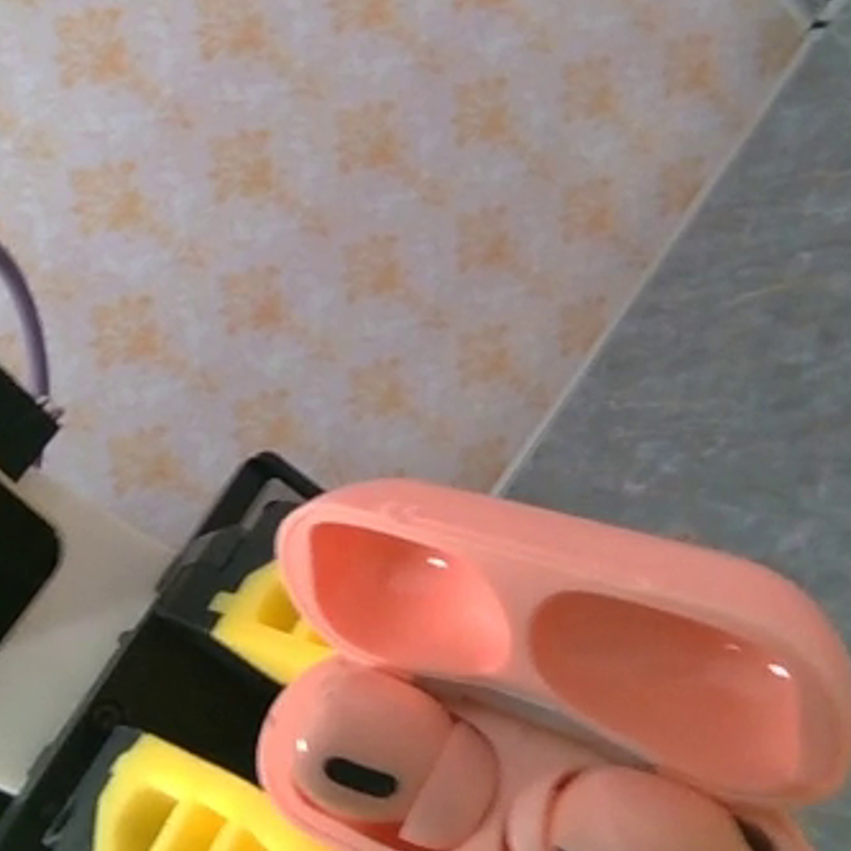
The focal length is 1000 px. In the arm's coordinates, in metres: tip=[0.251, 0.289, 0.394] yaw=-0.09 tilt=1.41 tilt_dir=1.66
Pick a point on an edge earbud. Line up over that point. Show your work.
Edge earbud: pixel (384, 757)
Spot straight below the gripper: (434, 837)
Offset right in the picture ≈ 0.000 m
Offset up in the picture ≈ 0.006 m
Picture right, in the arm's axes = (cos(yaw), sin(yaw)) = (cos(-0.09), sin(-0.09)) = (0.996, -0.090)
Picture up, in the arm's axes = (-sin(yaw), cos(yaw)) = (0.090, 0.996)
Move = offset right × picture right + offset up × picture up = 0.000 × (0.996, -0.090) + 0.006 × (0.090, 0.996) = (0.001, 0.006) m
Goal = tip + move = (0.251, 0.289) + (0.001, 0.006) = (0.252, 0.295) m
Distance to move = √(0.001² + 0.006²) = 0.006 m
Already lined up (within 0.02 m)? 0.006 < 0.02, so yes
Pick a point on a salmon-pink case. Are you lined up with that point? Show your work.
Salmon-pink case: pixel (594, 642)
Spot straight below the gripper: (434, 837)
Offset right in the picture ≈ 0.023 m
Offset up in the picture ≈ 0.010 m
Picture right, in the arm's axes = (cos(yaw), sin(yaw)) = (cos(-0.09), sin(-0.09)) = (0.996, -0.090)
Picture up, in the arm's axes = (-sin(yaw), cos(yaw)) = (0.090, 0.996)
Move = offset right × picture right + offset up × picture up = 0.023 × (0.996, -0.090) + 0.010 × (0.090, 0.996) = (0.024, 0.008) m
Goal = tip + move = (0.251, 0.289) + (0.024, 0.008) = (0.275, 0.297) m
Distance to move = √(0.024² + 0.008²) = 0.025 m
Lined up (within 0.02 m)? 0.025 ≥ 0.02, so no
